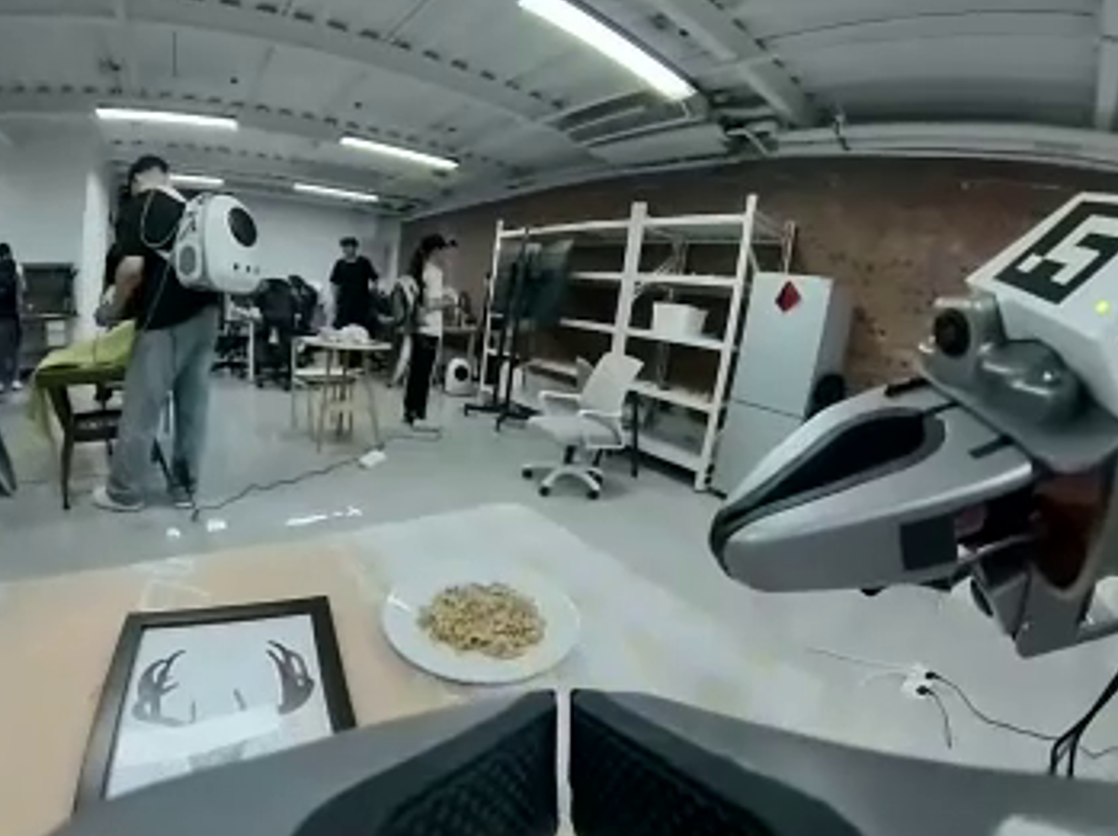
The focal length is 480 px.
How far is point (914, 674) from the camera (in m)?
1.516
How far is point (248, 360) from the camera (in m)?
4.740
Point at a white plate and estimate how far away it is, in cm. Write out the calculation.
Pixel: (405, 600)
Edge pixels: (382, 622), (578, 622)
Size in the image = 578 - 382 = 196 px
True size: about 15.4 cm
Distance from the camera = focal length * true size / size in the image = 480 * 15.4 / 196 = 37.7 cm
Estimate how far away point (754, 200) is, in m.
2.888
